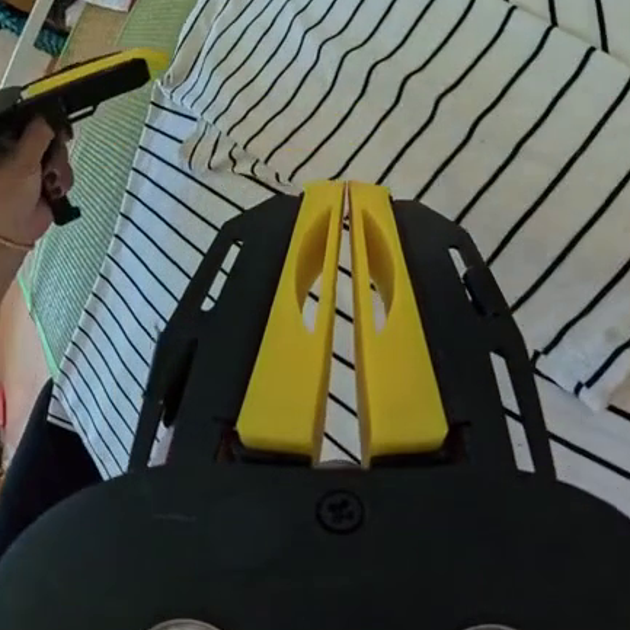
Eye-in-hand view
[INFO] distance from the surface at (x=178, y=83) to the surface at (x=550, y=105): 342 millimetres.
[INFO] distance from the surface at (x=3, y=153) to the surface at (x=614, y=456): 415 millimetres.
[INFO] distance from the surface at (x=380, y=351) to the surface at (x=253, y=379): 23 millimetres.
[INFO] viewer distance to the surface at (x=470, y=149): 184 millimetres.
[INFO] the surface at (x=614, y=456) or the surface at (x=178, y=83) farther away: The surface at (x=178, y=83).
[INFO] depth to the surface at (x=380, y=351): 77 millimetres.
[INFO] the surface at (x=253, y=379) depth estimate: 74 millimetres.
